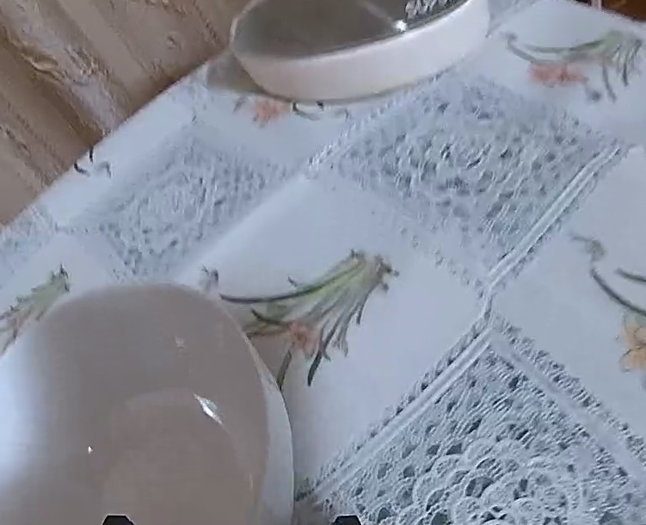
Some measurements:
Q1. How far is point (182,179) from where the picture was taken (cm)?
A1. I'd estimate 26.5 centimetres.

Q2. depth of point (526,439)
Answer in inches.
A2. Depth: 5.4 inches.

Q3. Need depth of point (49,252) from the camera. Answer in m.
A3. 0.272 metres.

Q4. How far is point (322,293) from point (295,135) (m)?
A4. 0.097 metres

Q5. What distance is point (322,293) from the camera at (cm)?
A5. The camera is 19.0 centimetres from point (322,293).

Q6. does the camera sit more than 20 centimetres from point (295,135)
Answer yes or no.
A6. yes

